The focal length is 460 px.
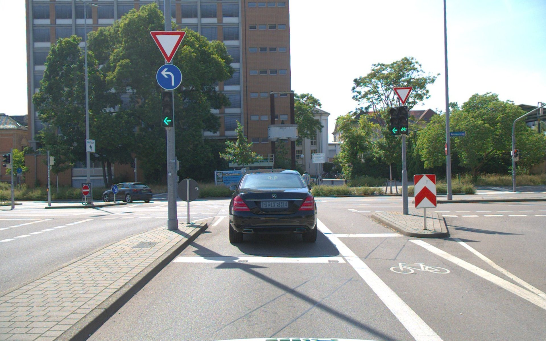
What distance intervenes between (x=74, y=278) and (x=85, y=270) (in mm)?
531

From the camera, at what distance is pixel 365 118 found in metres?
76.8

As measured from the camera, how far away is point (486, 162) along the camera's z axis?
5020 centimetres

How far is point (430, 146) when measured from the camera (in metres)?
44.0

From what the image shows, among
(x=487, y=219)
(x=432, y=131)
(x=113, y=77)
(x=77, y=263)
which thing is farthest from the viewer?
(x=113, y=77)

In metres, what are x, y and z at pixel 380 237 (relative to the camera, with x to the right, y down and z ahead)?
(2.35, 1.51, 10.44)

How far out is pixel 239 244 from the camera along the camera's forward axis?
949 centimetres

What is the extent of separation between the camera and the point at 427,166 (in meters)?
43.8

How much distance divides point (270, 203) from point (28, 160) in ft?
212

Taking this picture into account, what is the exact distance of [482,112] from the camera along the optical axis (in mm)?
40519

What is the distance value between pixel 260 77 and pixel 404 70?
24124 millimetres

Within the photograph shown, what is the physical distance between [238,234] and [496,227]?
22.5 ft

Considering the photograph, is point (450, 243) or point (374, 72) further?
point (374, 72)

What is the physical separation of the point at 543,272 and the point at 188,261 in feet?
18.1

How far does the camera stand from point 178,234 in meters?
10.2

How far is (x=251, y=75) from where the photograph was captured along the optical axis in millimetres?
76796

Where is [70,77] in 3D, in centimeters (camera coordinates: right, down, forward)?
(-2113, -882, 4687)

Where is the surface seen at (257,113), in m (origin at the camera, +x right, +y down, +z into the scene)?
(-3.37, -8.66, 76.78)

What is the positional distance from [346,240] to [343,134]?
221 ft

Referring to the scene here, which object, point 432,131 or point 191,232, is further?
point 432,131

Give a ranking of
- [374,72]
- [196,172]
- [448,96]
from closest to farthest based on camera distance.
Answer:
1. [448,96]
2. [196,172]
3. [374,72]

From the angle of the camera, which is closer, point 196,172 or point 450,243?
point 450,243

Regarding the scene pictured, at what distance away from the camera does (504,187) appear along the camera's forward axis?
124 ft
